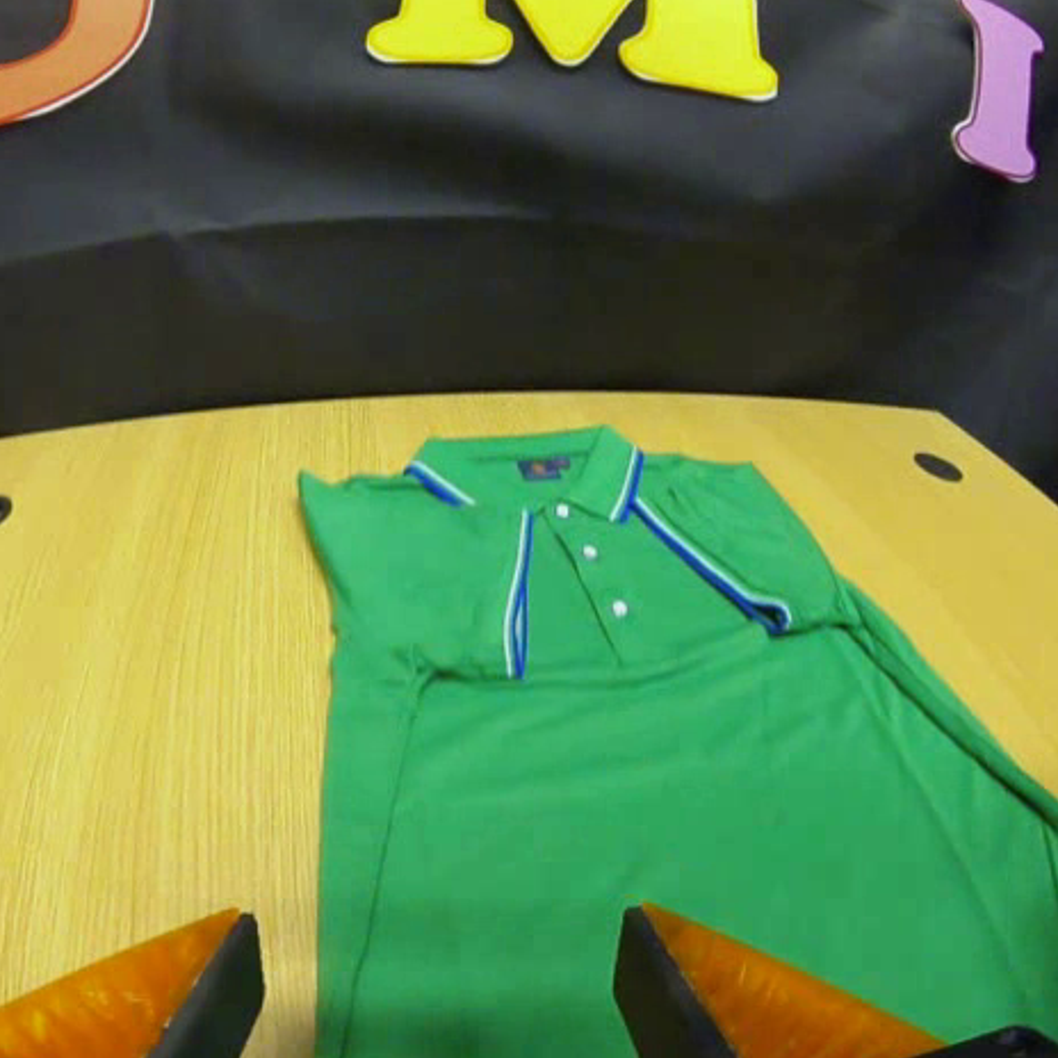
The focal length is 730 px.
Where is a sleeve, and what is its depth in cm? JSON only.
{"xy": [425, 571], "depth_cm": 41.9}
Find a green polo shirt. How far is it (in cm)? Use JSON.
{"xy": [648, 719], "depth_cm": 32.9}
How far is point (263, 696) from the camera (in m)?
0.334
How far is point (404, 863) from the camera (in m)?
0.269
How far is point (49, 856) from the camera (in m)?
0.256
